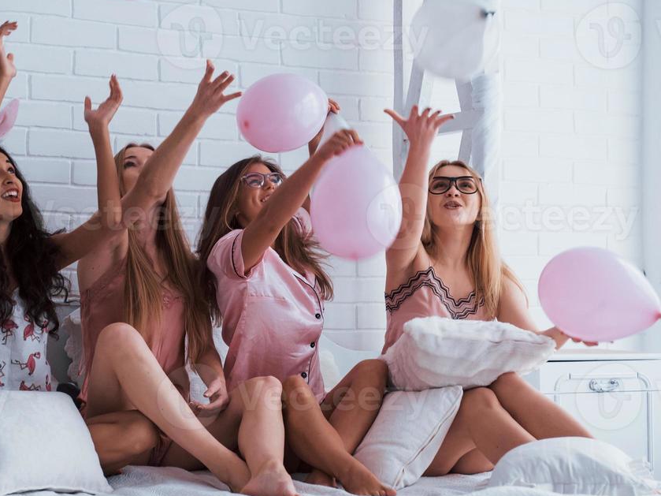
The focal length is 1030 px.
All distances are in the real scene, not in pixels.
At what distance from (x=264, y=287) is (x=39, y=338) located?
547 mm

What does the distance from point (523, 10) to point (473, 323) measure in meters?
1.61

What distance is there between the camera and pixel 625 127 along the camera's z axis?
141 inches

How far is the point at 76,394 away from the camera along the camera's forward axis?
2390 mm

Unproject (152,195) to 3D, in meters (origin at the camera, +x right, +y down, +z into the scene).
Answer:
(-0.40, -0.12, 2.31)

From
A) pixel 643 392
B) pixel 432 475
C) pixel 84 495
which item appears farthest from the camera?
pixel 643 392

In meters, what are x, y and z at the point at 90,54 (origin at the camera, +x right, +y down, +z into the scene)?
(-0.69, -0.56, 2.90)

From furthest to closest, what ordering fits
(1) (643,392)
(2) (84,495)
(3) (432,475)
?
(1) (643,392)
(3) (432,475)
(2) (84,495)

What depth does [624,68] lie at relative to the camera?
11.7 ft

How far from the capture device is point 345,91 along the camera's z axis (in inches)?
128

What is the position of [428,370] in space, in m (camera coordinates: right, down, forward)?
(0.21, 0.26, 2.18)

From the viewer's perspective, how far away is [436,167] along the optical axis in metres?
2.67

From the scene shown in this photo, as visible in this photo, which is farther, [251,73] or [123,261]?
[251,73]

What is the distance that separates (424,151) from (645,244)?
136 cm

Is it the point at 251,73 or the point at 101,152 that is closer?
the point at 101,152

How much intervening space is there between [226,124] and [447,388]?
48.4 inches

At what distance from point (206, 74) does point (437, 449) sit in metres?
0.93

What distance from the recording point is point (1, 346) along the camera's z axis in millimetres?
2315

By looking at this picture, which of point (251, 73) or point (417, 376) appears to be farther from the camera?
point (251, 73)

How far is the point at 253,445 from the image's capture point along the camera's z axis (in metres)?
2.00

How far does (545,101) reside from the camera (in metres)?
3.48

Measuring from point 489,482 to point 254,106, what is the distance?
884 millimetres

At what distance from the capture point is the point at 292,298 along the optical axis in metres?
2.52
